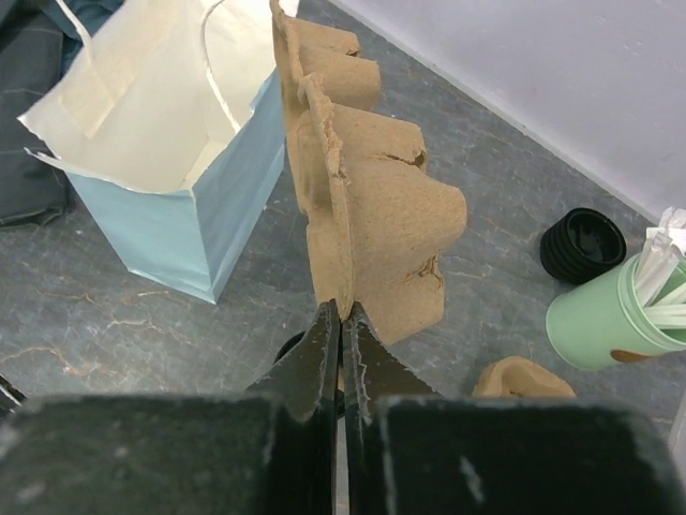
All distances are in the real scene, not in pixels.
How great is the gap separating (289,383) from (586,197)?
735 mm

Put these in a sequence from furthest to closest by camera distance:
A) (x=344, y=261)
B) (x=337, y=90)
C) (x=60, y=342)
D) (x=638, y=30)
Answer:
(x=638, y=30), (x=60, y=342), (x=337, y=90), (x=344, y=261)

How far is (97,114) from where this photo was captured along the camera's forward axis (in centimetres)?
34.7

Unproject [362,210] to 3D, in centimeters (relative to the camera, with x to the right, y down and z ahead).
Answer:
(0.6, -1.4, 13.6)

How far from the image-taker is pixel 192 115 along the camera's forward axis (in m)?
0.497

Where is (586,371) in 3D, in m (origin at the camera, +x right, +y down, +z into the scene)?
(0.315, 0.147, 0.591)

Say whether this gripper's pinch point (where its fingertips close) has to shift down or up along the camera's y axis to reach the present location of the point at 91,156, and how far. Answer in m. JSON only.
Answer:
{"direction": "up", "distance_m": 0.095}

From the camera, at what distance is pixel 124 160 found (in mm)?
402

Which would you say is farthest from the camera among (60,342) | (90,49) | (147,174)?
(60,342)

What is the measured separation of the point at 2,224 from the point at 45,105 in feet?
0.978

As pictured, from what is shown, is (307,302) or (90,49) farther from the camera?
(307,302)

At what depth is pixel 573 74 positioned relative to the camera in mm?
646

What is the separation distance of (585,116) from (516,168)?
0.124 meters

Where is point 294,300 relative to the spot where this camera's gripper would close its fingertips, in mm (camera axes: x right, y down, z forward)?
(-59, 35, 412)

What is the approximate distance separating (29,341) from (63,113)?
0.296 meters

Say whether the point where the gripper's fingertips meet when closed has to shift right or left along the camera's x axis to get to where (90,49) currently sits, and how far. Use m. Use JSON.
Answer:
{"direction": "left", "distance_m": 0.179}

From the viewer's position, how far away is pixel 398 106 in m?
0.706

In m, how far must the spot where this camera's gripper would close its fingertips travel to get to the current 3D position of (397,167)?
0.051

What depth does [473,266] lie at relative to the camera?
62.1 cm

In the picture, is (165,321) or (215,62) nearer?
(215,62)

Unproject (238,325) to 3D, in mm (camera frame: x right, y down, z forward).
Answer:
(-121, 79, 539)

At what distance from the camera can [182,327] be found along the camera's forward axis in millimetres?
528

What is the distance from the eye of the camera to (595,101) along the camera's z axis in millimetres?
656

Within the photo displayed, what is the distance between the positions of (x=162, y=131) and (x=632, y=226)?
666mm

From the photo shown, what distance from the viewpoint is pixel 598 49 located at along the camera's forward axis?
1.983 ft

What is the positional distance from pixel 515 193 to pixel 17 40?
0.681 m

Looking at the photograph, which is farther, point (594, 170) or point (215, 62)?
point (594, 170)
